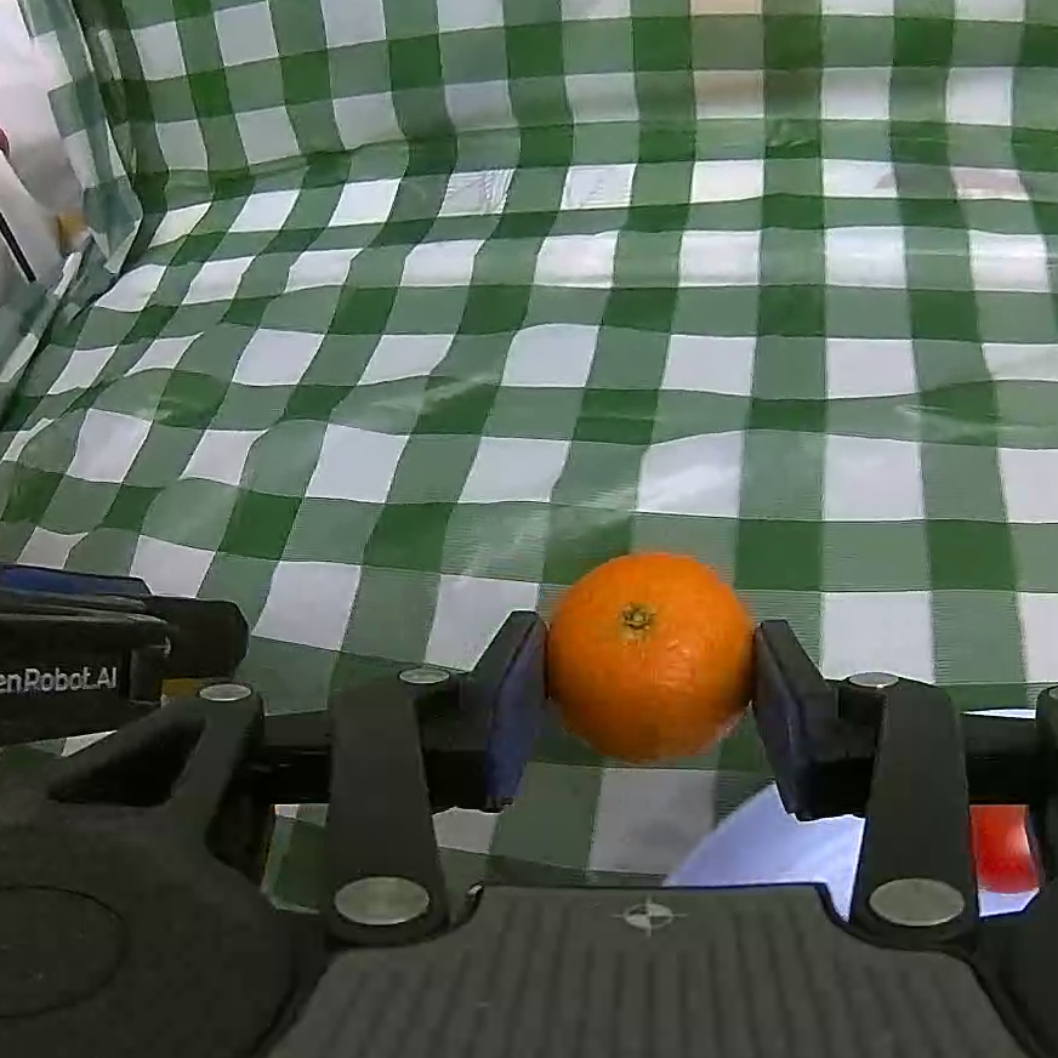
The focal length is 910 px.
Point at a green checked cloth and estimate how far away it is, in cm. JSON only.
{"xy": [985, 135], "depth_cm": 41.5}
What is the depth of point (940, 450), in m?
0.305
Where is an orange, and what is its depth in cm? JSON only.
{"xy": [648, 654], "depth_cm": 13.5}
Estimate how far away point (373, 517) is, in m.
0.309
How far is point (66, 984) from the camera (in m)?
0.039
